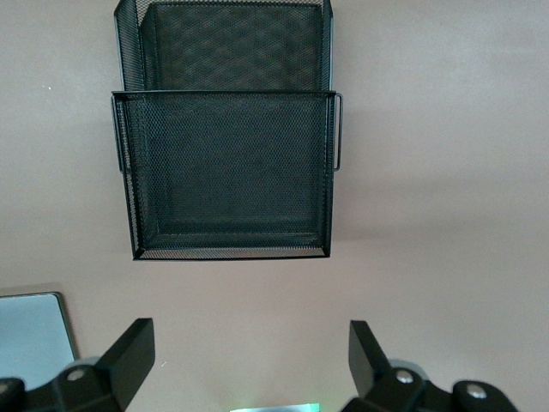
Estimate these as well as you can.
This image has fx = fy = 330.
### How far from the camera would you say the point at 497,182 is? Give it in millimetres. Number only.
555

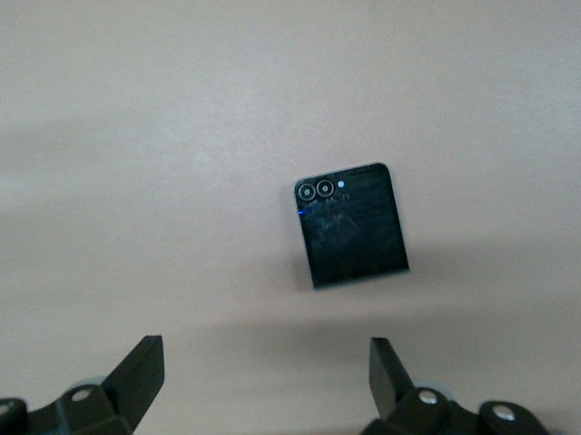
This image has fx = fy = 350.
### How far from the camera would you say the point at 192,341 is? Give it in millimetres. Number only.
276

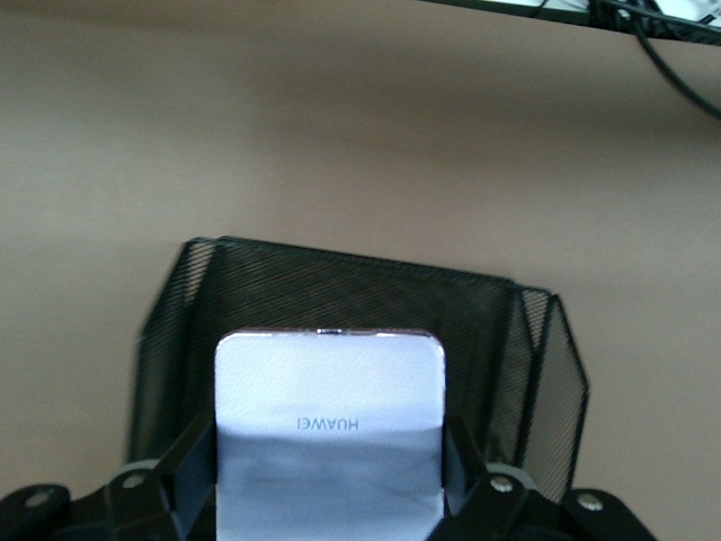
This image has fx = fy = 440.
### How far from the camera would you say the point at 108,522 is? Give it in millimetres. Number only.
96

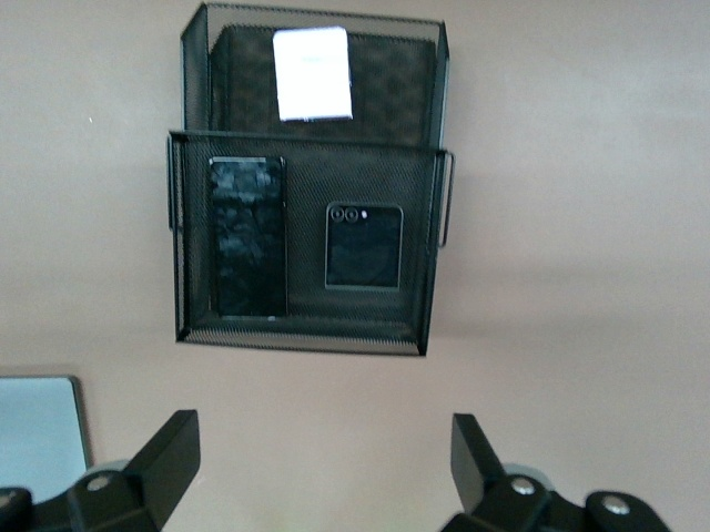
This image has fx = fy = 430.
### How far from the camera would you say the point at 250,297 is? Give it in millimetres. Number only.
435

